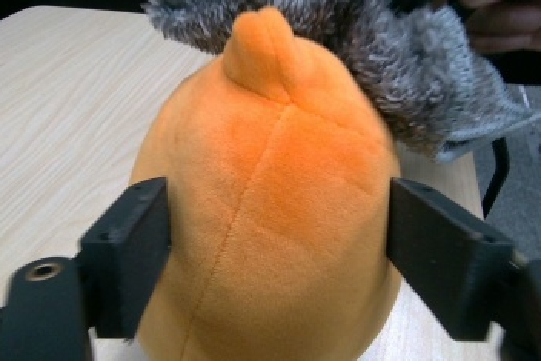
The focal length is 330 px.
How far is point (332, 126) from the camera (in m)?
0.087
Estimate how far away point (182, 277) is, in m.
0.087
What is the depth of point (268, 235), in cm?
8.3
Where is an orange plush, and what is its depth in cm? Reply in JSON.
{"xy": [268, 145], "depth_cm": 8.4}
